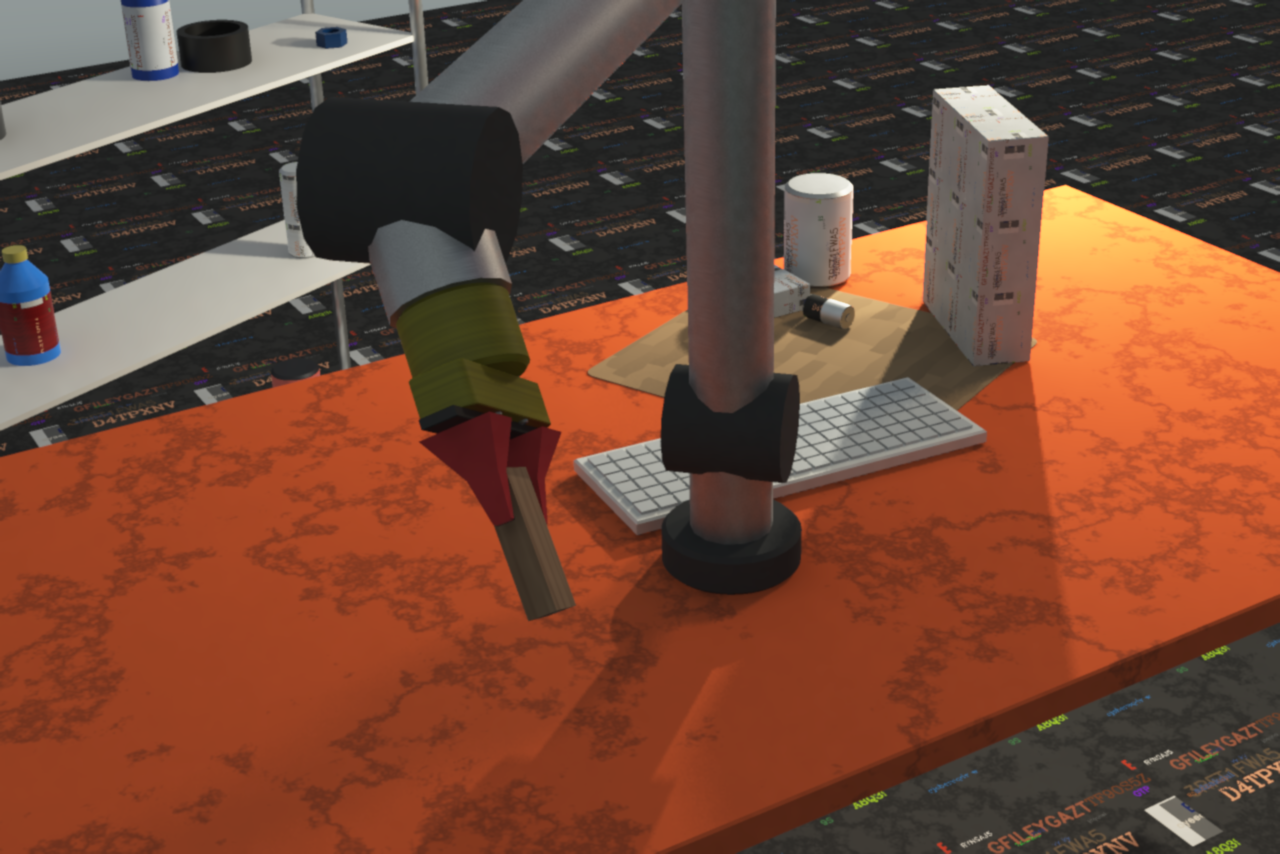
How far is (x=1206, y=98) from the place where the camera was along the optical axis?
534.6 centimetres

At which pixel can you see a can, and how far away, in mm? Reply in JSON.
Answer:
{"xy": [818, 229], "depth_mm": 2001}

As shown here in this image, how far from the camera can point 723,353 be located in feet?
4.625

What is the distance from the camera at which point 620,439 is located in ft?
5.678

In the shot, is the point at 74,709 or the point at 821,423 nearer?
the point at 74,709

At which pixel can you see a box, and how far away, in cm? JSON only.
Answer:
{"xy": [984, 223], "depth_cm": 178.2}

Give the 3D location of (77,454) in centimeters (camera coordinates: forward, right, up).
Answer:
(172.8, -52.5, -2.6)

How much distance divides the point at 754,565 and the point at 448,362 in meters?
0.607

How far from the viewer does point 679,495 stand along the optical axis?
1.596 meters

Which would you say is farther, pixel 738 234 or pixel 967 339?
pixel 967 339

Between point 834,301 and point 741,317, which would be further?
point 834,301

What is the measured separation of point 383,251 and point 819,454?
77.1 cm

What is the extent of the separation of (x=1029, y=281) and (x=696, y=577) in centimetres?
54.3

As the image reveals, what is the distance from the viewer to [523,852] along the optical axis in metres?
1.214

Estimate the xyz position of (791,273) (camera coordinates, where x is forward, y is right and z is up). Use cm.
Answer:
(204.1, 16.7, 16.9)

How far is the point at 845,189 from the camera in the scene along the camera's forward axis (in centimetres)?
199.8

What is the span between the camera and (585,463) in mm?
1658

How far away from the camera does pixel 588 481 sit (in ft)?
5.396

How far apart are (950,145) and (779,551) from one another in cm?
56.9
